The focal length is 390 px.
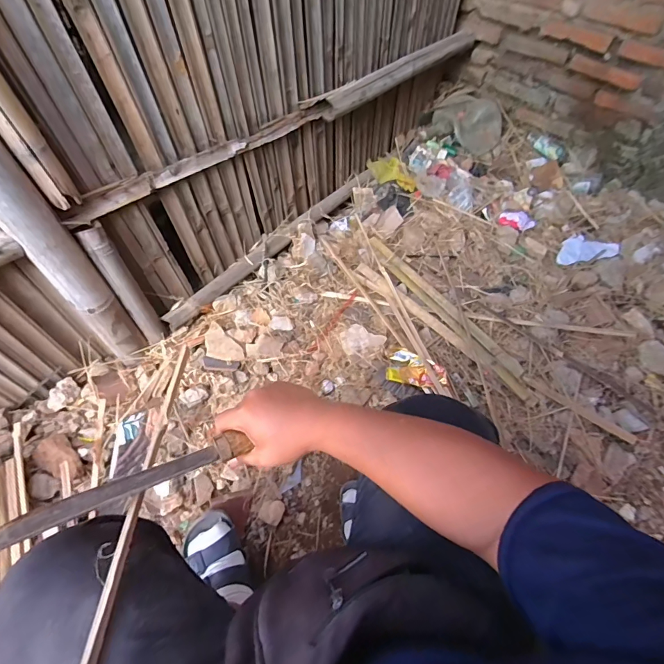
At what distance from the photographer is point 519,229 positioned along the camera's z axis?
1187 millimetres

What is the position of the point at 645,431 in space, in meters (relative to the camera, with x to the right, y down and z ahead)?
(0.704, 0.224, 0.880)

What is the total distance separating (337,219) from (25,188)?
864mm

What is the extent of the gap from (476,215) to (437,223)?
0.464 feet

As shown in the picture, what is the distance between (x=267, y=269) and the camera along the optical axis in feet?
3.532

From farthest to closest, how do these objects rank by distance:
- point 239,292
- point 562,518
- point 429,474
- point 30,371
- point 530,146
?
point 530,146 > point 239,292 > point 30,371 > point 429,474 > point 562,518

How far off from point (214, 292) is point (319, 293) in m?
0.278

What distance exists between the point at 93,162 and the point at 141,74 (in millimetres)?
175

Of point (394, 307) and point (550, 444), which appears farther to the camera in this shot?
point (394, 307)

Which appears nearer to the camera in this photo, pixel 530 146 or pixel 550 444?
pixel 550 444

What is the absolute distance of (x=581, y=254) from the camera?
3.732ft

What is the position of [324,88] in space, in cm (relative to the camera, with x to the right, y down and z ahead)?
(-1.9, -64.0, 103.1)

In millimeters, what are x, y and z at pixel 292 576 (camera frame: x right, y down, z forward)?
(-41, 255, 410)

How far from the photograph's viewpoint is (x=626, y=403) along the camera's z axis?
895mm

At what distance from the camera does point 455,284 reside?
42.12 inches

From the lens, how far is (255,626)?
0.344 meters

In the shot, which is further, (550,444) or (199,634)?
(550,444)

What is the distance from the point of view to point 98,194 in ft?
2.370

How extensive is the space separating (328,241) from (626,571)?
40.76 inches

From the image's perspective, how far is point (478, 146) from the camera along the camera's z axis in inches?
56.06

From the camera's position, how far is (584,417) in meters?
0.885

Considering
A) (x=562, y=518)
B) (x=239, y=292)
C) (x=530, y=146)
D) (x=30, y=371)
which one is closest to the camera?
(x=562, y=518)

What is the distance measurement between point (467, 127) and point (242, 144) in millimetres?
903
